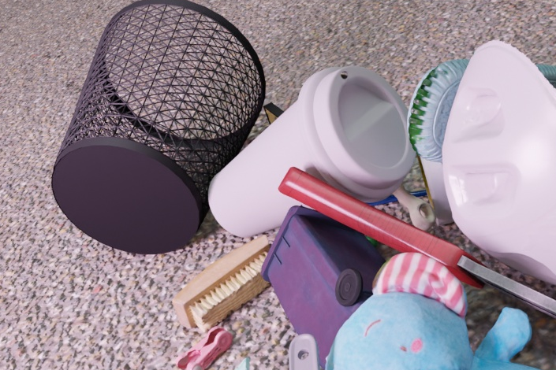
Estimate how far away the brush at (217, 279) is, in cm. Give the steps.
Edges: (174, 310), (270, 243)
Actual size across the view ≈ 11.7 cm
Size in the image = √((270 − 174)² + (310 − 243)²) = 117 px
Focal length ≈ 720 px
Depth = focal length × actual size / size in the image = 720 × 11.7 / 117 = 72.0 cm
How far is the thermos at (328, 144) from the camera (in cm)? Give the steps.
Edges: (208, 190), (408, 134)
Actual size across the view ≈ 21.1 cm
Size in the image = √((408 − 208)² + (190 − 134)²) = 208 px
Depth = focal length × actual size / size in the image = 720 × 21.1 / 208 = 73.0 cm
